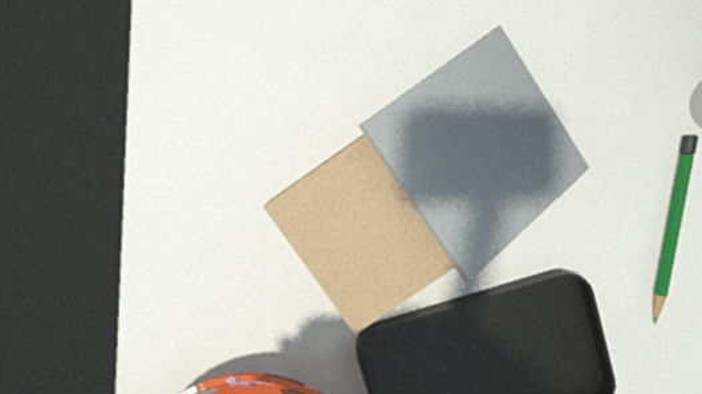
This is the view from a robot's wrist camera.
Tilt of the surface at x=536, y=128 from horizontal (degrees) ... 23
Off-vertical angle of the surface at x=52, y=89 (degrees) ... 90
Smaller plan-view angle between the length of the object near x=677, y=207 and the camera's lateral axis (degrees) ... 84
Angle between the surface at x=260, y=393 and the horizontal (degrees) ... 38
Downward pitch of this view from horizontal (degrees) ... 83
